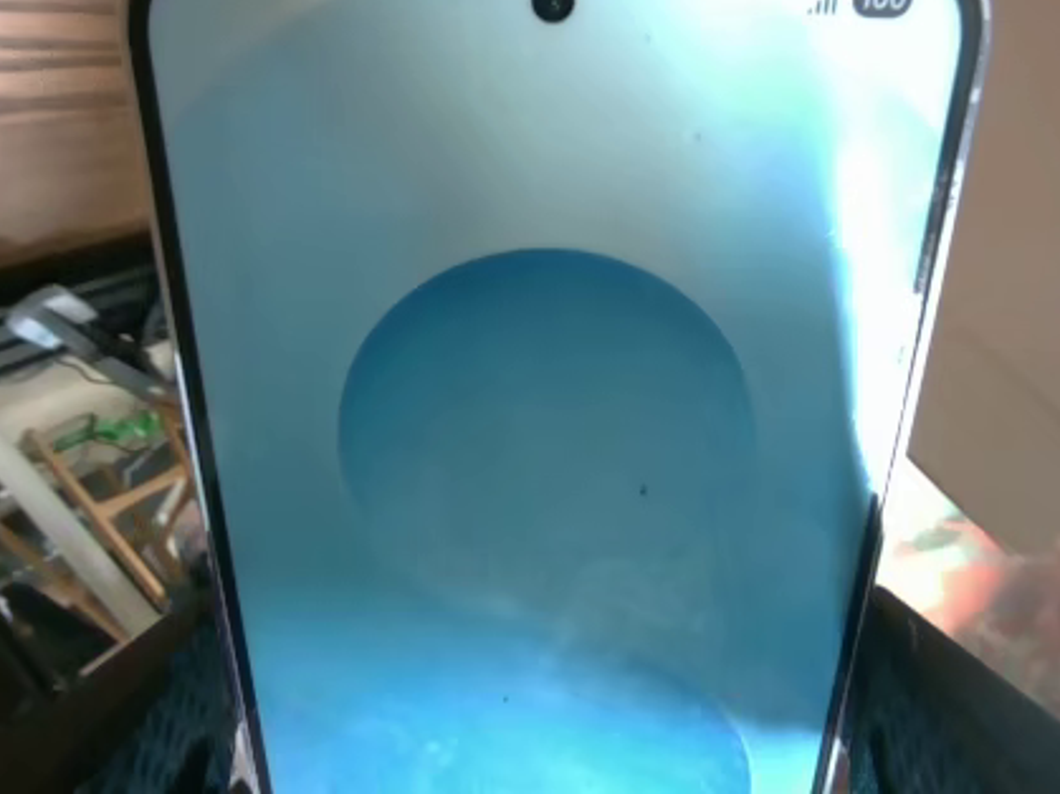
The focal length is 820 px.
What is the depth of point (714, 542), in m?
0.084
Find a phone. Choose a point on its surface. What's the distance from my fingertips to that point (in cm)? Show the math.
Where the fingertips would meet: pixel (532, 631), depth ≈ 9.5 cm
Phone: pixel (557, 158), depth ≈ 7.1 cm
Forward = object depth − fingertip depth = 7.1 − 9.5 = -2.4 cm
Right of the fingertips ≈ 0.2 cm
Down from the fingertips ≈ -5.0 cm
Straight-line distance = √(forward² + right² + down²) = √((-2.4)² + 0.2² + (-5.0)²) = 5.5 cm
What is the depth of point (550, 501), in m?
0.083
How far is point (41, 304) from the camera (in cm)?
34.6
